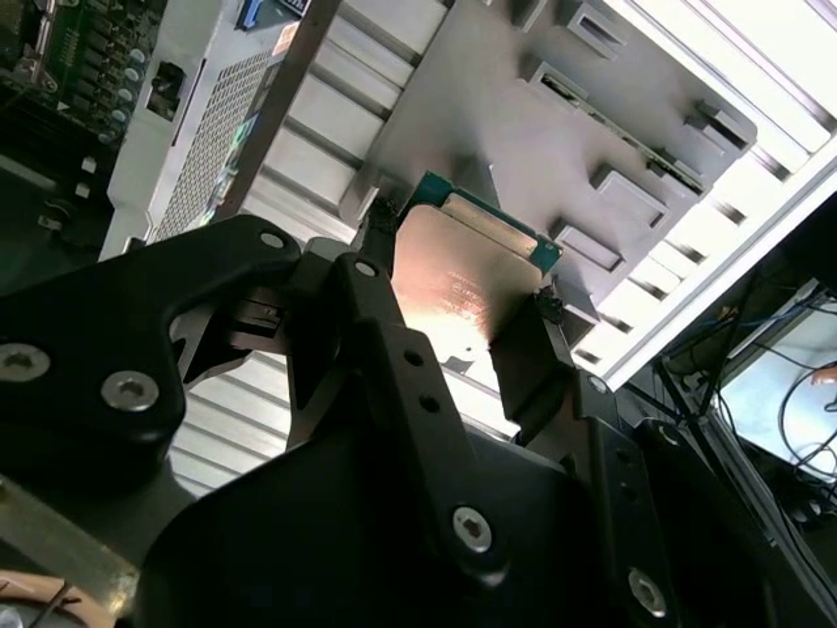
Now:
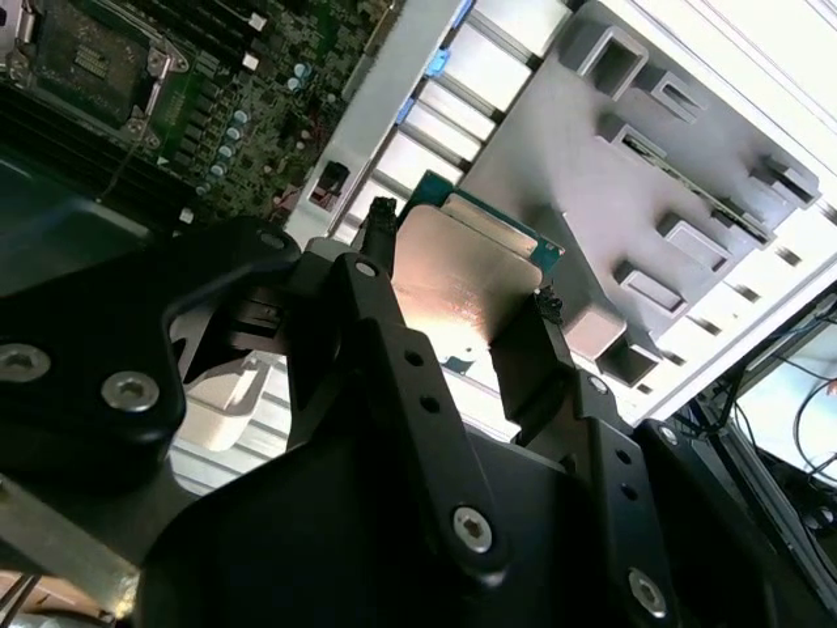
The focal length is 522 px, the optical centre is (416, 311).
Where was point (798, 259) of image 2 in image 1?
[742, 217]
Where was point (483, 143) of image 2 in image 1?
[401, 89]
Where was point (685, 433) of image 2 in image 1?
[666, 422]
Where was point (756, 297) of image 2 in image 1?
[701, 258]
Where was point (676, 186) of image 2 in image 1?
[606, 133]
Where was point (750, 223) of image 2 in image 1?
[683, 172]
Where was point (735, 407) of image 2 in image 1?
[718, 397]
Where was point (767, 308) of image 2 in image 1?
[712, 270]
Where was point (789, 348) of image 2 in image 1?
[772, 337]
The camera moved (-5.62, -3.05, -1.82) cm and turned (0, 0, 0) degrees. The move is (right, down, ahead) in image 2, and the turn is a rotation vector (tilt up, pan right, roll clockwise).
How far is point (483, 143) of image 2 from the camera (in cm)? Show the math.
Same point in image 1: (401, 89)
Lens distortion: small
With the camera's turn undone = (401, 89) rotated by (0, 0, 0) degrees = (401, 89)
Parallax in x = 401 − 483 = -82 px
Pixels from centre = 401 − 416 = -15 px
Depth = (focal length × move right − pixels from centre × move ahead) ÷ parallax = (522 × (-5.62) − (-15) × (-1.82)) ÷ (-82) = (-2933.64 − 27.3) ÷ (-82) = -2960.94 ÷ (-82) = 36.1 cm
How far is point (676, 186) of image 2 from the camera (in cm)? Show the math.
Same point in image 1: (606, 133)
Lens distortion: small
With the camera's turn undone = (606, 133) rotated by (0, 0, 0) degrees = (606, 133)
Parallax in x = 606 − 676 = -70 px
Pixels from centre = 606 − 416 = 190 px
Depth = (focal length × move right − pixels from centre × move ahead) ÷ parallax = (522 × (-5.62) − 190 × (-1.82)) ÷ (-70) = (-2933.64 − (-345.8)) ÷ (-70) = -2587.84 ÷ (-70) = 37.0 cm
